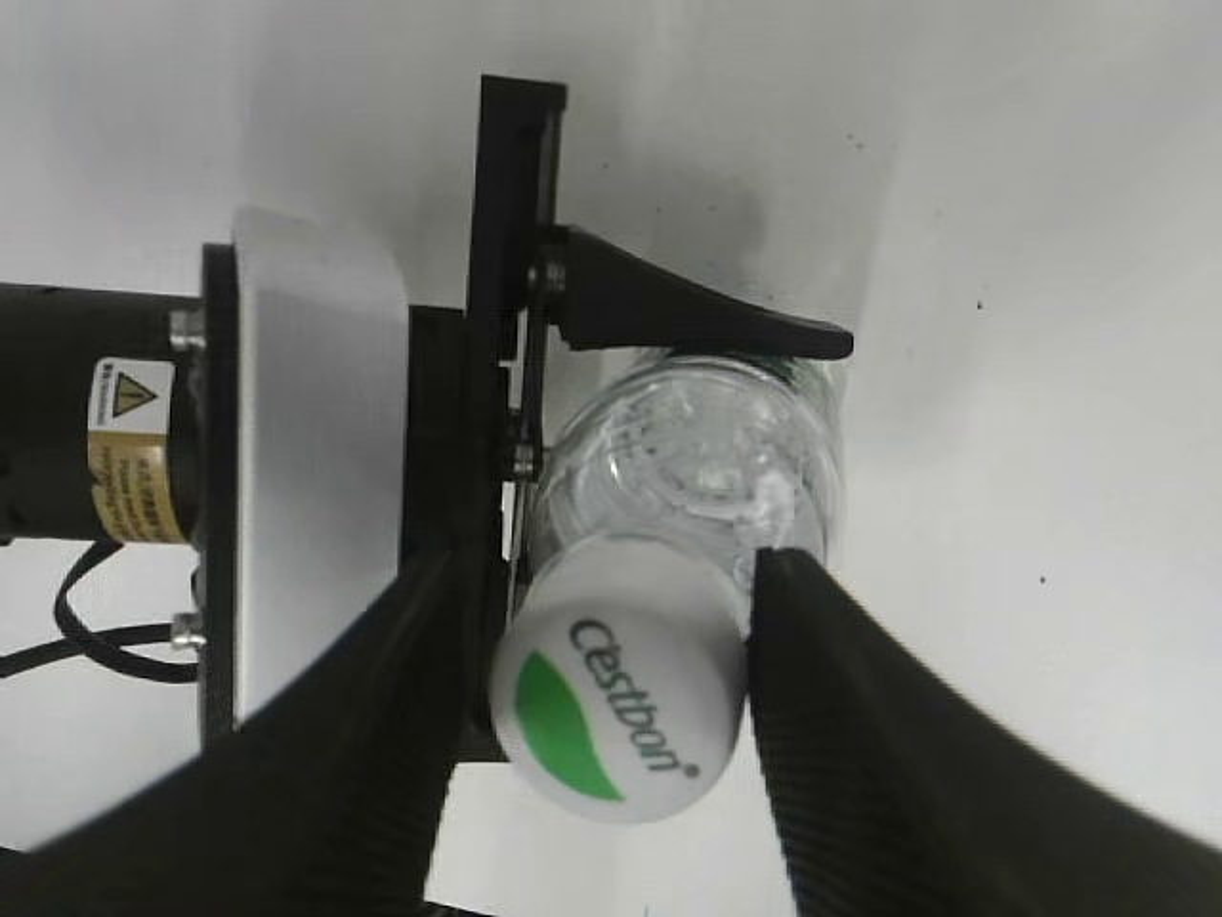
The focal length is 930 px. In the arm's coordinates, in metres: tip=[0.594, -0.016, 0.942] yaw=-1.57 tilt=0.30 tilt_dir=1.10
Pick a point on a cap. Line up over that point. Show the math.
Cap: pixel (615, 713)
Going straight down, the gripper lands at: (607, 618)
Error right in the image ~ 0.004 m
Error up in the image ~ -0.004 m
Image right, in the arm's axes = (cos(yaw), sin(yaw)) = (cos(-1.57), sin(-1.57)) = (0.001, -1.000)
Image up, in the arm's axes = (-sin(yaw), cos(yaw)) = (1.000, 0.001)
Move = error right * image right + error up * image up = 0.004 * (0.001, -1.000) + (-0.004) * (1.000, 0.001) = (-0.004, -0.004) m
Target = tip + move = (0.594, -0.016) + (-0.004, -0.004) = (0.590, -0.020) m
Length of the move = sqrt((-0.004)**2 + (-0.004)**2) = 0.006 m
Lined up before moving (within 0.02 m)? 0.006 < 0.02, so yes
